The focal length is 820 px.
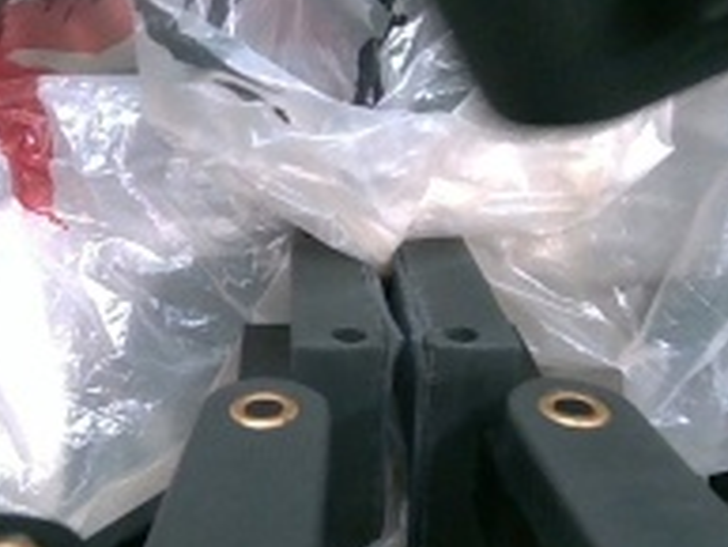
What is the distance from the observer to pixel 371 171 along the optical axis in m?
0.102

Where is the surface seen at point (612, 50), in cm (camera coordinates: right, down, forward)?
(2.1, -1.9, 6.9)

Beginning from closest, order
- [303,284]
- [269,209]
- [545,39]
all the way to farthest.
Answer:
[545,39], [303,284], [269,209]

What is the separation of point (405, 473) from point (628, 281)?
53 millimetres

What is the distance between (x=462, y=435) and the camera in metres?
0.083

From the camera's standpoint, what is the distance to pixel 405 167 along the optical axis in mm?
103

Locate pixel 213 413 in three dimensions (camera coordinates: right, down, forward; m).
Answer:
(-0.013, 0.012, 0.072)

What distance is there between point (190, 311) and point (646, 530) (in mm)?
77

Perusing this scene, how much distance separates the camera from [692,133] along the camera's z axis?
0.125 meters

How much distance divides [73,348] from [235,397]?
0.058 meters

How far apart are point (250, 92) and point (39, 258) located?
0.169 feet

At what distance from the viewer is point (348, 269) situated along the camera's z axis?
9.8 cm

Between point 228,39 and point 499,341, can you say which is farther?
point 228,39

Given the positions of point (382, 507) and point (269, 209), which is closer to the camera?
point (382, 507)

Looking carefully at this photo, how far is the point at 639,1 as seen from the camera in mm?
67

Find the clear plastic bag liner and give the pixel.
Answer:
(54, 250)

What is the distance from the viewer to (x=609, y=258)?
0.121m

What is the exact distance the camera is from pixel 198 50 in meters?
0.103
